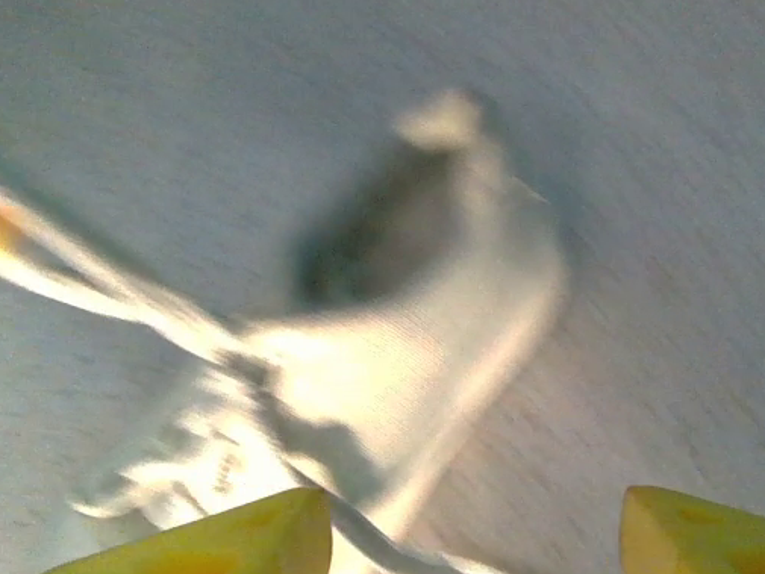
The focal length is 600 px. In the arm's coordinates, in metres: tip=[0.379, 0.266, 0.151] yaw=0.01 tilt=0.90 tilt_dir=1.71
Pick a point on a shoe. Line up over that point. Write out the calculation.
Shoe: pixel (411, 335)
Where the gripper would land: (536, 547)
Error right in the picture ~ -0.028 m
Error up in the picture ~ 0.057 m
Picture right, in the arm's axes = (cos(yaw), sin(yaw)) = (cos(0.01), sin(0.01)) = (1.000, 0.010)
Picture up, in the arm's axes = (-sin(yaw), cos(yaw)) = (-0.010, 1.000)
Move = error right * picture right + error up * picture up = -0.028 * (1.000, 0.010) + 0.057 * (-0.010, 1.000) = (-0.029, 0.057) m
New position = tip + move = (0.379, 0.266) + (-0.029, 0.057) = (0.350, 0.323) m
Length of the move = sqrt((-0.029)**2 + 0.057**2) = 0.064 m
Lined up already (within 0.02 m)? 0.064 >= 0.02, so no
